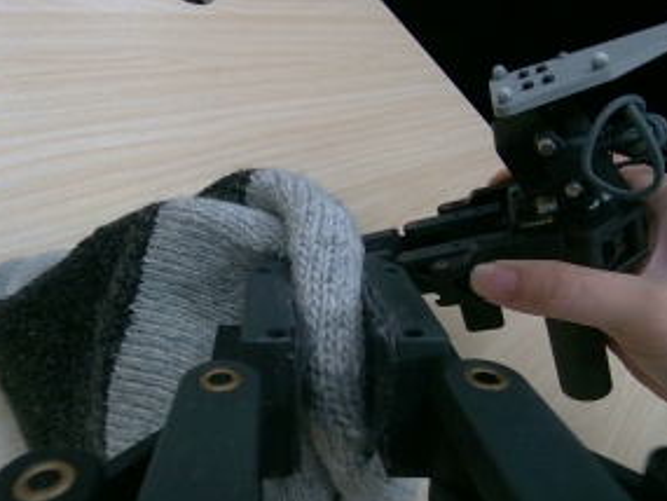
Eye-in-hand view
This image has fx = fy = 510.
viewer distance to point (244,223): 110 mm
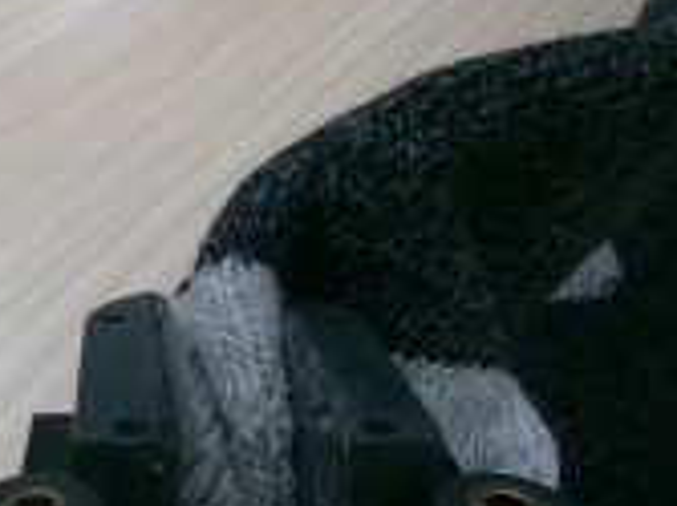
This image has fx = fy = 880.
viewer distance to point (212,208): 286 mm
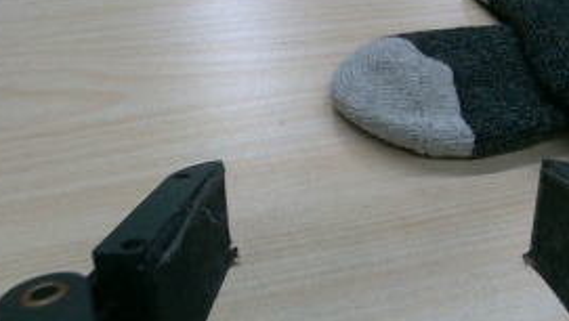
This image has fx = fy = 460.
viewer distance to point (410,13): 266 mm
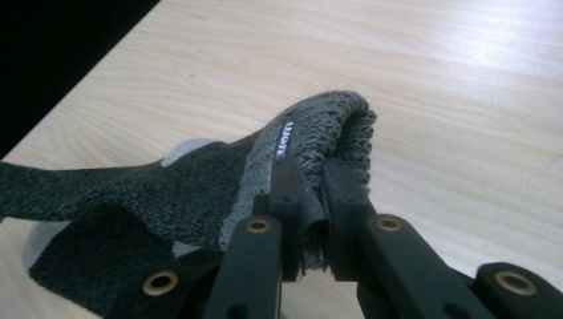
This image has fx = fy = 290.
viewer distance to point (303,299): 188 mm
